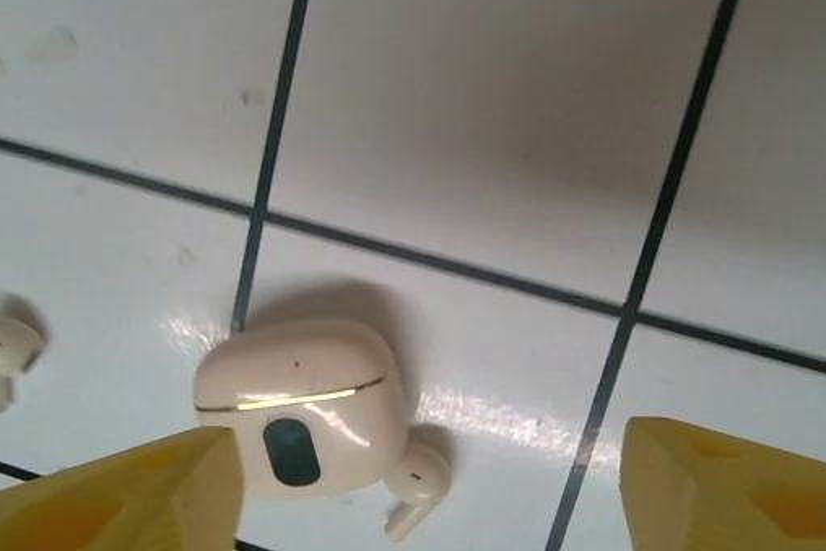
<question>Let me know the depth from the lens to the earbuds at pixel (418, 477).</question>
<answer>approximately 16.7 cm</answer>
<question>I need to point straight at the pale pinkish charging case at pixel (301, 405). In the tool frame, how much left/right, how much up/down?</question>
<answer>left 2.9 cm, down 3.6 cm</answer>
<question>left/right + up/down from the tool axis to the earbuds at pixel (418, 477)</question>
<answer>left 0.1 cm, down 6.3 cm</answer>
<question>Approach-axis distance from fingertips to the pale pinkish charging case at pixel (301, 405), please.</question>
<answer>approximately 5.0 cm</answer>
